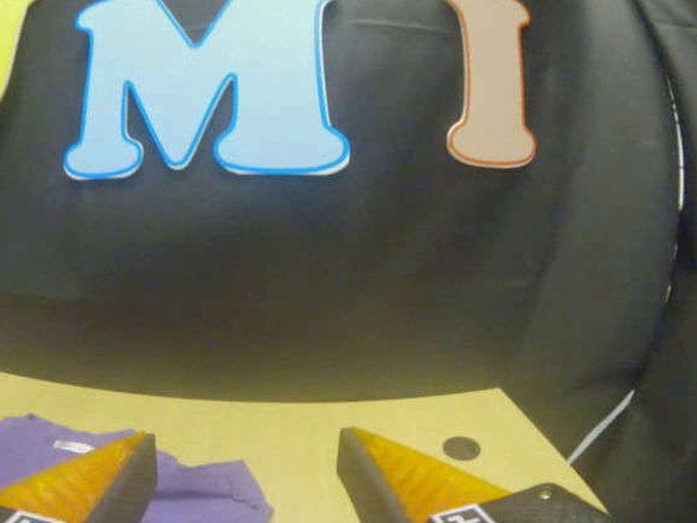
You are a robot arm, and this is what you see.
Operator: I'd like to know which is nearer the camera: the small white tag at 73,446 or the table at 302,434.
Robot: The small white tag.
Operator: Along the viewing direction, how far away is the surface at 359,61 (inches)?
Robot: 16.1 in.
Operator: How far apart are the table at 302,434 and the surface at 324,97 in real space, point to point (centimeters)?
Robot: 44.9 cm.
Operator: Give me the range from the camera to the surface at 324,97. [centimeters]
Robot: 40.5 cm.
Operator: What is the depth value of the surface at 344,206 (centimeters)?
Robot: 44.5 cm.
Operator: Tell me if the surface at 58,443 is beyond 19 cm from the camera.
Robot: Yes.
